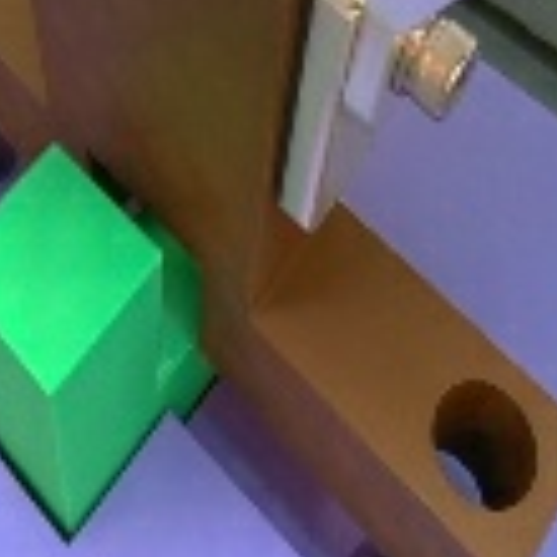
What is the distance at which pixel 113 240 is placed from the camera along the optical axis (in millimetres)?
147

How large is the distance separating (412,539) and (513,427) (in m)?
0.026

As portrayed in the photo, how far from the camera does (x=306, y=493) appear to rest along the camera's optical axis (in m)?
0.213

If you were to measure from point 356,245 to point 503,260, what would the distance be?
72 millimetres

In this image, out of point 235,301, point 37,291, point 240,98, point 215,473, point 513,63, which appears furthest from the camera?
point 513,63

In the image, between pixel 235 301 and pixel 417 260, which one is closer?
pixel 235 301

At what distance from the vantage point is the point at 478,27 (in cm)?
34.0

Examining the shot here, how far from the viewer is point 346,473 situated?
6.65 inches

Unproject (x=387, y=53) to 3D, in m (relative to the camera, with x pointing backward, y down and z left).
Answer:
(-0.108, -0.023, -0.014)

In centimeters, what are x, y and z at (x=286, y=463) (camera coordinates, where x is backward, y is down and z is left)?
(-21.5, 3.6, -0.1)

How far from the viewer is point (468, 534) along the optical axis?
152mm

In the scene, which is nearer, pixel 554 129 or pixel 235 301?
pixel 235 301

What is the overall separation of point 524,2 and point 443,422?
197mm

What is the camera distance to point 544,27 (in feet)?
1.079

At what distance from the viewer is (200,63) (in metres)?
0.122

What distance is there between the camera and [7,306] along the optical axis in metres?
0.138

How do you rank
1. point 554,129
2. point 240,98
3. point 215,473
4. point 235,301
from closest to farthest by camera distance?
point 240,98
point 235,301
point 215,473
point 554,129

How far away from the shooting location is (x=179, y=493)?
187 mm

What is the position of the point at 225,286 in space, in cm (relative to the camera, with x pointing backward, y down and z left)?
(-16.1, 0.1, 1.1)

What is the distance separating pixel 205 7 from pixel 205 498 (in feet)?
0.333

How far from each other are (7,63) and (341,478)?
0.103 m

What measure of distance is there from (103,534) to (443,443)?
7.8cm
